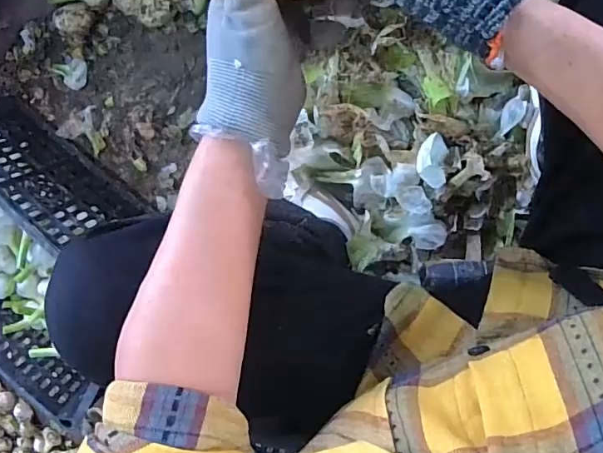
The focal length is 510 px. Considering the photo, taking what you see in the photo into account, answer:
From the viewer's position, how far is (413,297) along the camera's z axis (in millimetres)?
411

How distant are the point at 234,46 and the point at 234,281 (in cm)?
13.1

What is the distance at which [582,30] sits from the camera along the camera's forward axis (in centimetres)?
21.2

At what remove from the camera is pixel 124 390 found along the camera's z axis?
27.3 cm

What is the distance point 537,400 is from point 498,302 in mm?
121

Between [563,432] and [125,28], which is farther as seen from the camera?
[125,28]

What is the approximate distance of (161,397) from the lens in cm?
26.7

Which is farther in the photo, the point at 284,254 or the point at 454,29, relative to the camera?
the point at 284,254

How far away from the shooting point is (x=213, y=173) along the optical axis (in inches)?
10.64

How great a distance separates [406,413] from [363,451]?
0.118 feet

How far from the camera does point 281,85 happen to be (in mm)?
264

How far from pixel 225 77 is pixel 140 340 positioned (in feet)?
0.507

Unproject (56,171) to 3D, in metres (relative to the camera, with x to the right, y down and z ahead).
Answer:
(-0.395, -0.076, 0.756)

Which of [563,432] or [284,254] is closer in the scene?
[563,432]

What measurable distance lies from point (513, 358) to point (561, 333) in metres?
0.030

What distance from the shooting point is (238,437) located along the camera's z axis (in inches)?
11.44

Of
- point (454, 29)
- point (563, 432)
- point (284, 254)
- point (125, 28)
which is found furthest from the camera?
point (125, 28)

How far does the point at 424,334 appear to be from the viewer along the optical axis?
380mm

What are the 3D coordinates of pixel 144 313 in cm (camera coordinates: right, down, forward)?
(-8.9, 5.1, 28.0)

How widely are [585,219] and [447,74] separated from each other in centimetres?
33.4

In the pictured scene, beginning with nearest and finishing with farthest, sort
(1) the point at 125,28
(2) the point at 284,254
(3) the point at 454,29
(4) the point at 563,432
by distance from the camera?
(4) the point at 563,432 < (3) the point at 454,29 < (2) the point at 284,254 < (1) the point at 125,28

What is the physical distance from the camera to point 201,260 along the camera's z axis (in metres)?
0.276

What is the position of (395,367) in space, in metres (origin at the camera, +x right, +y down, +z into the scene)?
(0.072, 0.113, 0.393)
